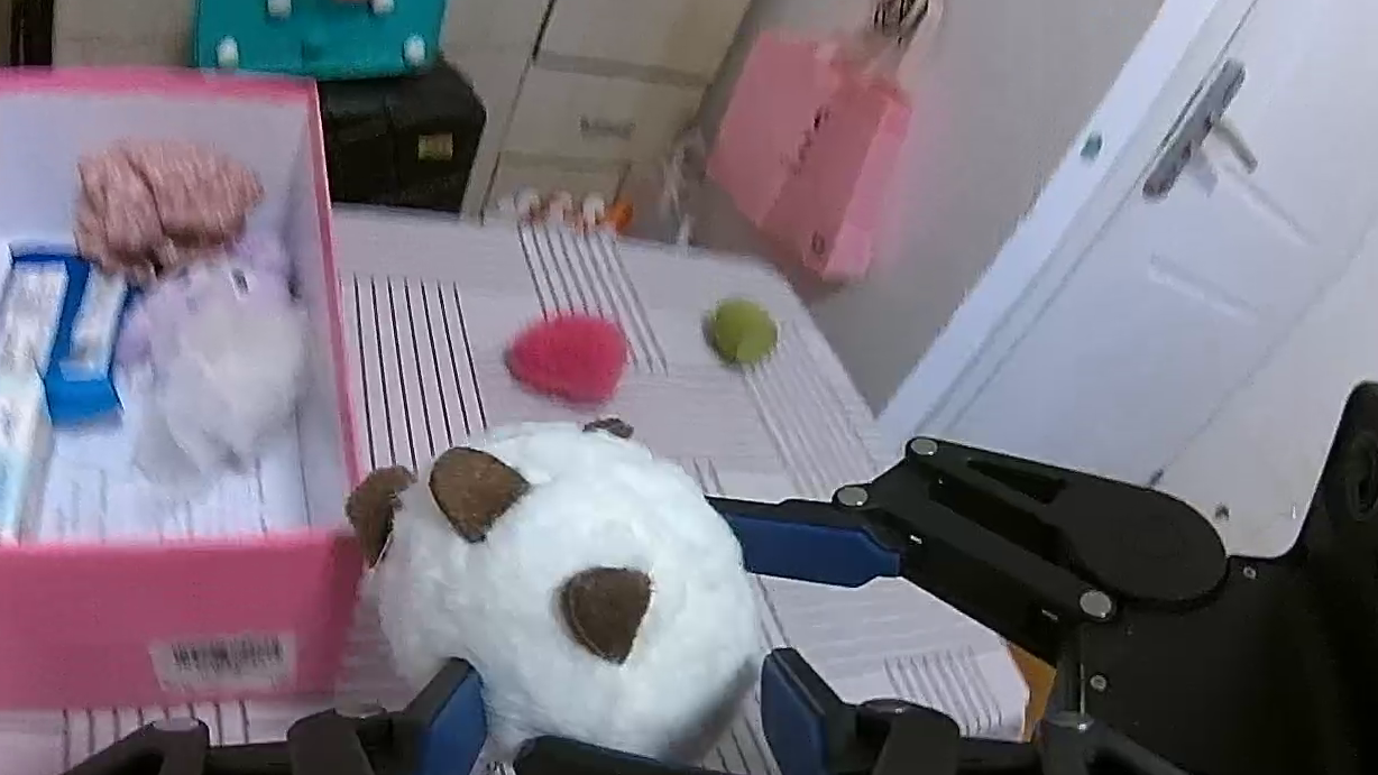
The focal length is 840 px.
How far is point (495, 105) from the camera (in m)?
1.198
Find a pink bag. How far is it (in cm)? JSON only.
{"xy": [808, 164], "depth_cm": 106.8}
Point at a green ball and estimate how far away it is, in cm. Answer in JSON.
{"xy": [742, 331], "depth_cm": 52.4}
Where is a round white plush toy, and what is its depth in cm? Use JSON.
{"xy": [566, 592], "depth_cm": 14.9}
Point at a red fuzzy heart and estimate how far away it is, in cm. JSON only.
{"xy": [566, 356], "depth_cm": 44.0}
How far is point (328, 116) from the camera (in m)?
0.849
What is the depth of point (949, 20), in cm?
91.0
